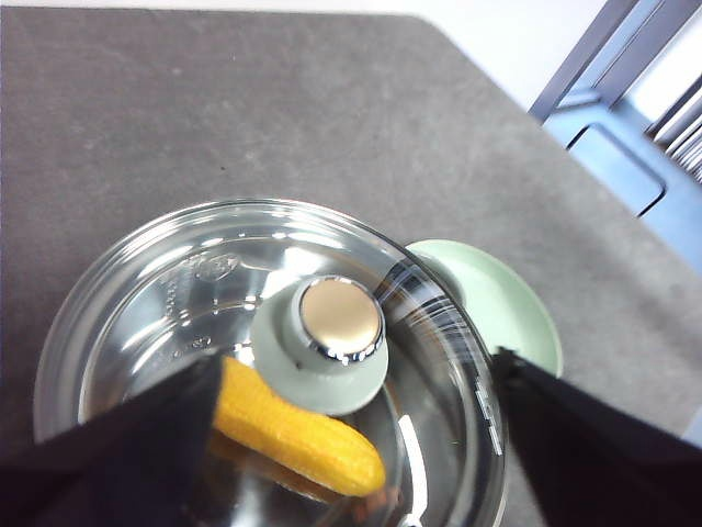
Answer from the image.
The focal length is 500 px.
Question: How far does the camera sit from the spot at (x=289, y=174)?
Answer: 53.9 centimeters or so.

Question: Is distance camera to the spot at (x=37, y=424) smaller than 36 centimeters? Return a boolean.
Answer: true

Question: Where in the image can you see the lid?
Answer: (x=275, y=352)

